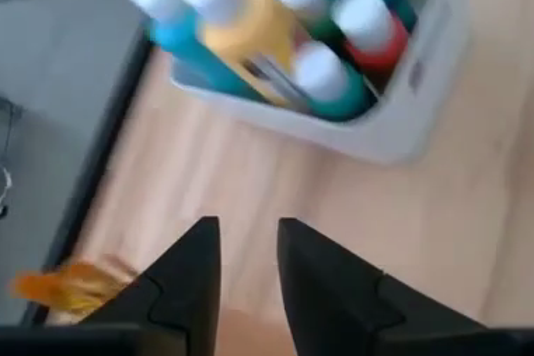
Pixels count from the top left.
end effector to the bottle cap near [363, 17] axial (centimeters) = 17
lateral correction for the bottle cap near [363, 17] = right
